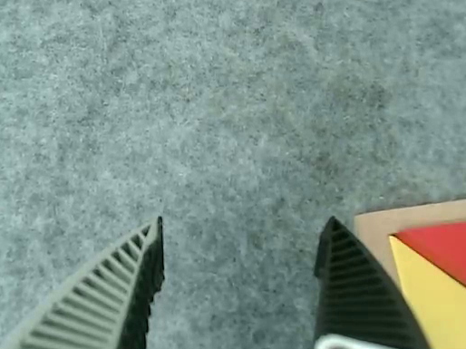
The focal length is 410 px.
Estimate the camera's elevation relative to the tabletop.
16.5 cm
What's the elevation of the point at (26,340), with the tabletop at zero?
8.1 cm
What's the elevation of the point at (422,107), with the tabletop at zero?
0.0 cm
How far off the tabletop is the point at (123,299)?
7.2 cm
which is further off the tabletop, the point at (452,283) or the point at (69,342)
the point at (69,342)
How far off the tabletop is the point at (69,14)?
0.0 cm
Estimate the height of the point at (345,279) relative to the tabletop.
6.4 cm
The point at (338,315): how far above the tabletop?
7.4 cm
